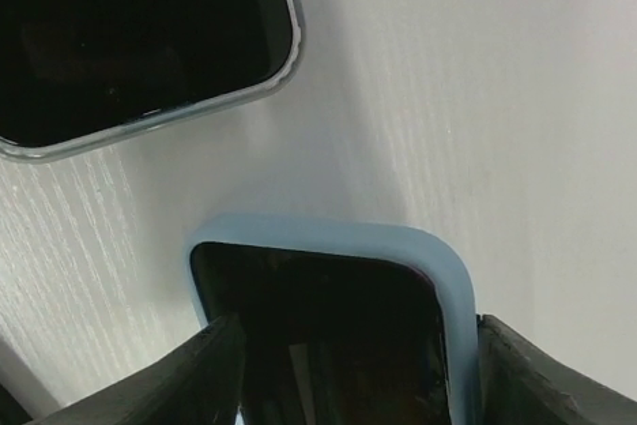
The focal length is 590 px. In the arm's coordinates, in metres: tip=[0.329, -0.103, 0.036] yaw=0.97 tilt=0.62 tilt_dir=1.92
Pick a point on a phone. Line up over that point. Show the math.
Phone: at (90, 34)
Going straight down, the gripper lands at: (355, 327)
Error right in the image ≈ -0.051 m
Error up in the image ≈ 0.069 m
Image right, in the arm's axes = (cos(yaw), sin(yaw)) = (cos(0.97), sin(0.97)) = (0.565, 0.825)
Image up, in the arm's axes = (-sin(yaw), cos(yaw)) = (-0.825, 0.565)
Move = error right × image right + error up × image up = -0.051 × (0.565, 0.825) + 0.069 × (-0.825, 0.565) = (-0.086, -0.003) m
New position = tip + move = (0.329, -0.103) + (-0.086, -0.003) = (0.243, -0.106) m
Length of the move = √((-0.086)² + (-0.003)²) = 0.086 m
Lined up before moving (within 0.02 m)? 0.086 ≥ 0.02, so no
